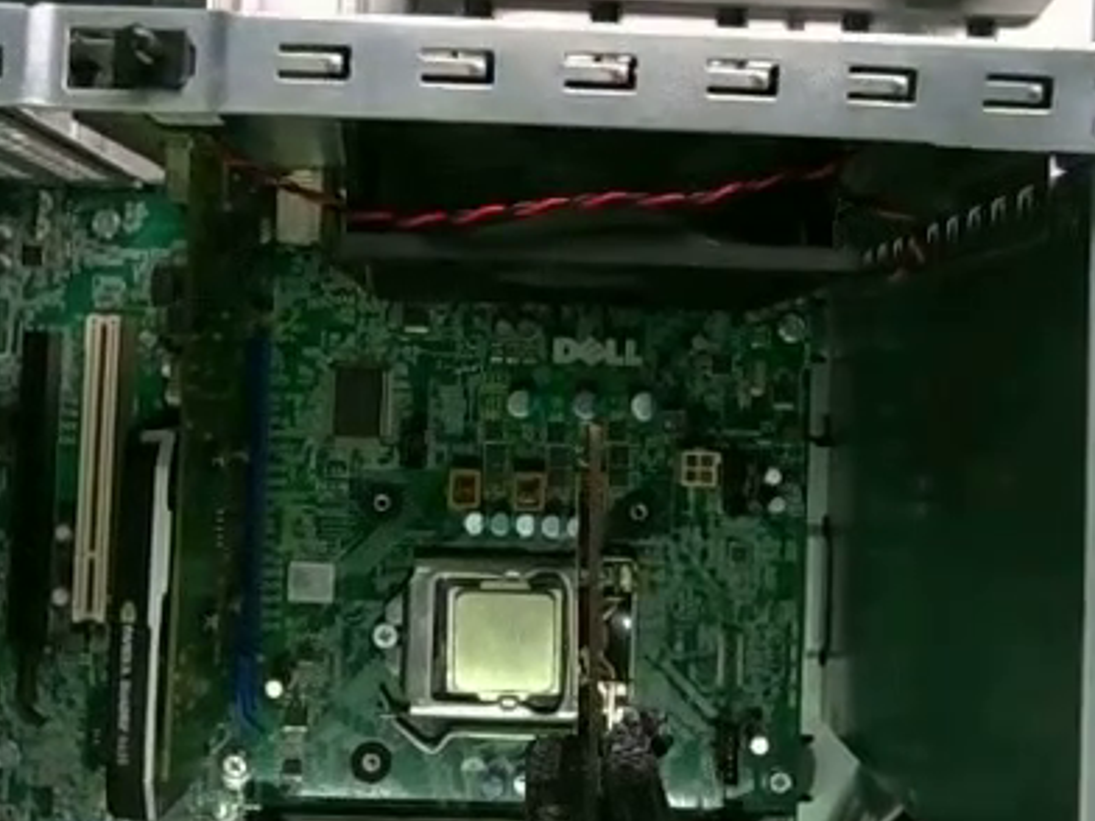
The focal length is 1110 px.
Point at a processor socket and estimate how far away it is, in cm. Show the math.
Pixel: (490, 624)
Edge pixels: (489, 721), (493, 559)
Size in the image = √((493 − 489)² + (721 − 559)²) = 162 px
Actual size ≈ 4.6 cm
Depth = focal length × actual size / size in the image = 1110 × 4.6 / 162 = 31.5 cm
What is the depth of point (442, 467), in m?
0.325
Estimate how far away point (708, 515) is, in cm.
32.6
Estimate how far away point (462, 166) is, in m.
0.186
